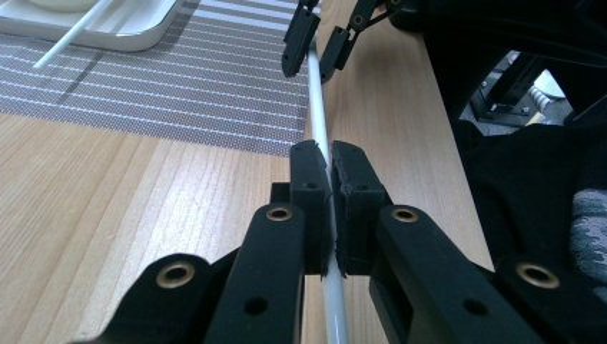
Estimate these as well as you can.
- How far is the surface at column 345, row 288 from me, looking through this camera? Use mm. A rough figure will do. Spell it out.
- One hundred sixty millimetres.
- What is the depth value of the surface at column 165, row 222? Use mm. A rough figure will do. Spell it out.
- One hundred sixty-seven millimetres.
- does the surface at column 25, row 204 sit closer to the lens than the striped mat at column 208, row 86 does
Return a boolean.
- True
